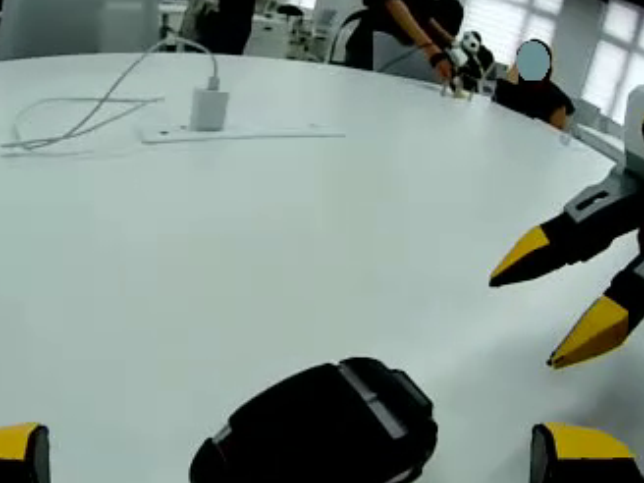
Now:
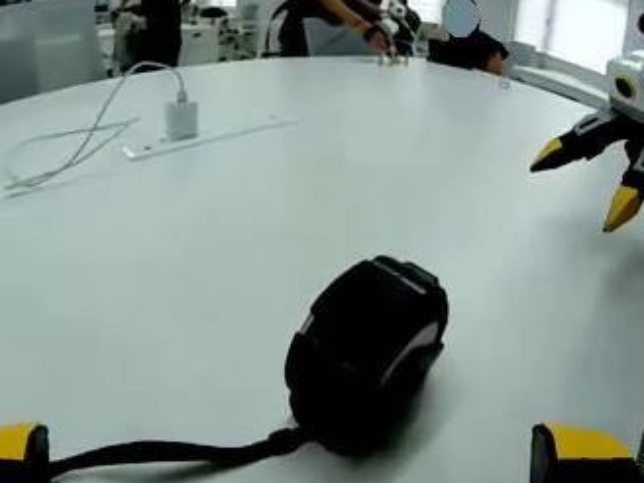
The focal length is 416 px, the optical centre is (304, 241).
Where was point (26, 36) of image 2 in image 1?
out of view
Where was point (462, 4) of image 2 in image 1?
[536, 50]
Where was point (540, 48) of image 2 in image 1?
[606, 111]
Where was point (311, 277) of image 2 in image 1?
[299, 325]
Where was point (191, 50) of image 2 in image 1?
[259, 42]
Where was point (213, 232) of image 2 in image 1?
[197, 246]
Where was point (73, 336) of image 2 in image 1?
[1, 334]
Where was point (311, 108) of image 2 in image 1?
[357, 125]
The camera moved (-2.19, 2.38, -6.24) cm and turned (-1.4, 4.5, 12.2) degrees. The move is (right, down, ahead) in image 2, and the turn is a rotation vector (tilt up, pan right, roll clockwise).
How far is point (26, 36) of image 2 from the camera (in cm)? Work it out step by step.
In image 1: out of view, so can't triangulate
Depth by eye: about 82.0 cm
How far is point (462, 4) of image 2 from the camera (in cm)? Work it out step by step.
In image 1: (536, 50)
Lens distortion: too large to triangulate
Depth by eye: about 183.6 cm
